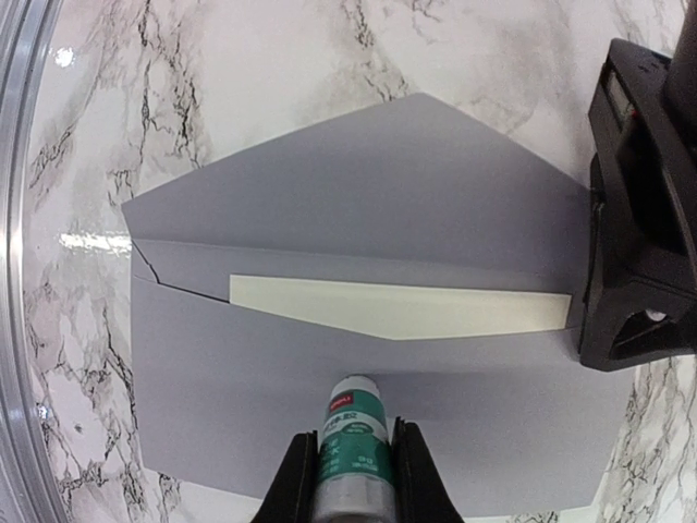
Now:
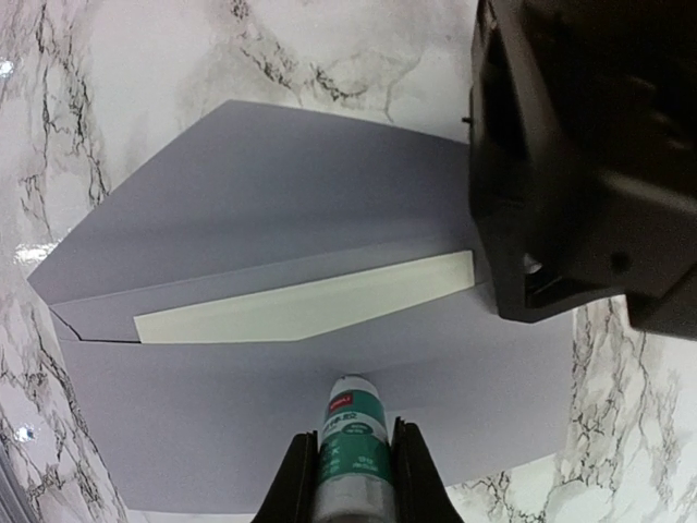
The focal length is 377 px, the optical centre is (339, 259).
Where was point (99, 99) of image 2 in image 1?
[209, 103]
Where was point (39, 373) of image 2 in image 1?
[102, 370]
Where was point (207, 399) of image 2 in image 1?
[288, 418]
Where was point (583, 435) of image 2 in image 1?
[629, 481]
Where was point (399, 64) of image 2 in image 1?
[514, 115]
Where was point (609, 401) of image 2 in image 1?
[656, 450]
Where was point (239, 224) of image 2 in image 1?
[350, 252]
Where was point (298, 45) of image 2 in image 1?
[422, 82]
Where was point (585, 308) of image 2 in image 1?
[648, 361]
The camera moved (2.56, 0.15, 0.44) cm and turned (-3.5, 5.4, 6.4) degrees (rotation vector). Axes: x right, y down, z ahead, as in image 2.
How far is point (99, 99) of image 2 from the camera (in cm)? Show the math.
In image 1: (209, 103)
Lens distortion: too large to triangulate
Depth by eye ~ 12.2 cm
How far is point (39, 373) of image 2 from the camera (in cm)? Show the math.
In image 1: (102, 370)
Lens distortion: too large to triangulate
Depth by eye ~ 13.6 cm
